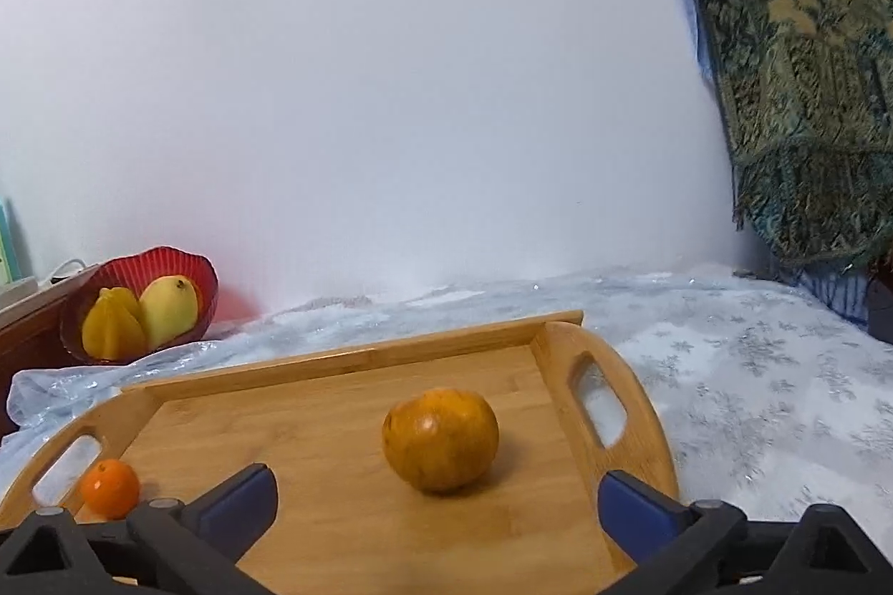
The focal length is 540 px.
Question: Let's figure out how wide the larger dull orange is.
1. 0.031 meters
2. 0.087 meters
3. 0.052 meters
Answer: 3. 0.052 meters

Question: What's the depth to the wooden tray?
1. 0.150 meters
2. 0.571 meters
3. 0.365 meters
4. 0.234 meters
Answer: 4. 0.234 meters

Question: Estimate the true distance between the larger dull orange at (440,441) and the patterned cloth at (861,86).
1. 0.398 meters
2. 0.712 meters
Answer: 2. 0.712 meters

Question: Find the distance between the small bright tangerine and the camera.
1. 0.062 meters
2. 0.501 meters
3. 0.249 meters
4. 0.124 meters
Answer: 3. 0.249 meters

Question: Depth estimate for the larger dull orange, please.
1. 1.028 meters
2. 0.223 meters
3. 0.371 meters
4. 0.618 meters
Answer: 2. 0.223 meters

